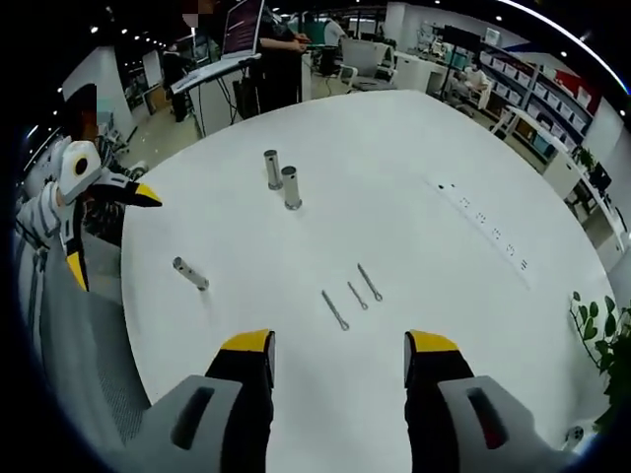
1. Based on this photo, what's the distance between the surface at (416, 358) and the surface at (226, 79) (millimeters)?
2061 mm
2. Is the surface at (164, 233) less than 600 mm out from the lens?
yes
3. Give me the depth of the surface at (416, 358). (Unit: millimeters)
75 mm
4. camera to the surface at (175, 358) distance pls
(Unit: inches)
6.8 in
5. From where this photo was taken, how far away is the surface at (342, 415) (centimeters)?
15.6 cm
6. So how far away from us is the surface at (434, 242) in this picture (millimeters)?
271 mm
